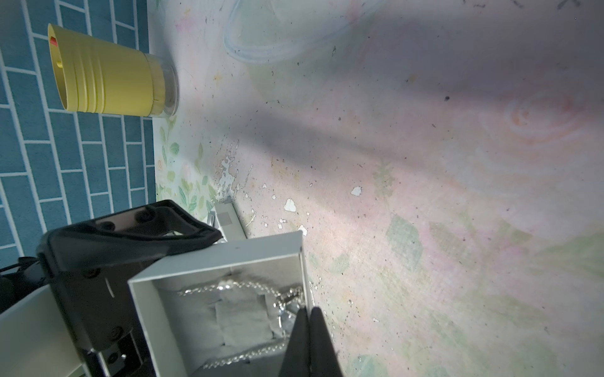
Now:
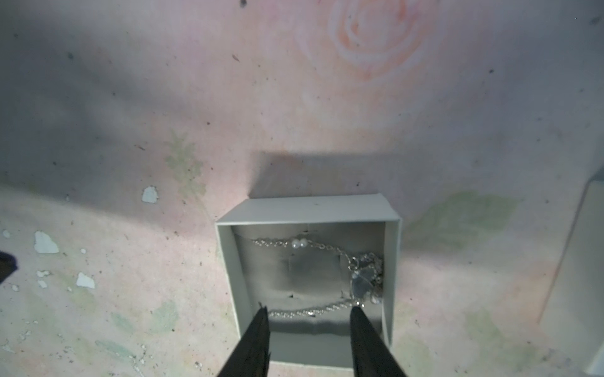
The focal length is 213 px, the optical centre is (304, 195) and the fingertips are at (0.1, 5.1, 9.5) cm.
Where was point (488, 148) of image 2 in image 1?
out of view
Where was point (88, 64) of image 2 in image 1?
[347, 123]
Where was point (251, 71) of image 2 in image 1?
[442, 133]
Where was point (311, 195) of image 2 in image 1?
[466, 211]
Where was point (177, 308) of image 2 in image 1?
[349, 260]
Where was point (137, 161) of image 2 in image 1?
[355, 172]
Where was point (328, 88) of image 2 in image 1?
[496, 147]
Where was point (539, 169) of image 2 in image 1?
out of view
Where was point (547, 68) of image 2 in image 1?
out of view
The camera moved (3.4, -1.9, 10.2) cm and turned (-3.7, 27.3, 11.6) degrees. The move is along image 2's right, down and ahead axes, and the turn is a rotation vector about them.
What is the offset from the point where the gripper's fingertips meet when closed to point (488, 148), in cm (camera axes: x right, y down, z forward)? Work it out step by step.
Same point in image 1: out of view, so can't triangulate
Depth ≈ 9.3 cm
Right of the camera ≈ 8.1 cm
Down from the camera ≈ -1.9 cm
From the fingertips = (right, down, depth) − fingertips = (8.1, -1.9, 9.3) − (0.1, 5.1, 9.5) = (8.0, -7.0, -0.2) cm
If I closed now, would that point be between the fingertips? no
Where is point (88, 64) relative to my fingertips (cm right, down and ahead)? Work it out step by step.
Same point in image 1: (347, 123)
Lens distortion: small
With the camera's turn undone = (347, 123) rotated by (3.7, -27.3, -11.6) degrees = (226, 107)
Parallax in x = 226 − 88 = 138 px
Pixels from centre = 226 − 304 = -78 px
Depth = (focal length × move right − pixels from centre × move ahead) / parallax = (213 × 3.4 − (-78) × 10.2) / 138 = (724.2 − (-795.6)) / 138 = 1519.8 / 138 = 11.0 cm
Right of the camera ≈ -11.2 cm
Down from the camera ≈ -6.3 cm
From the fingertips = (right, down, depth) − fingertips = (-11.2, -6.3, 11.0) − (0.1, 5.1, 9.5) = (-11.3, -11.4, 1.5) cm
If I closed now, would that point be between the fingertips? no
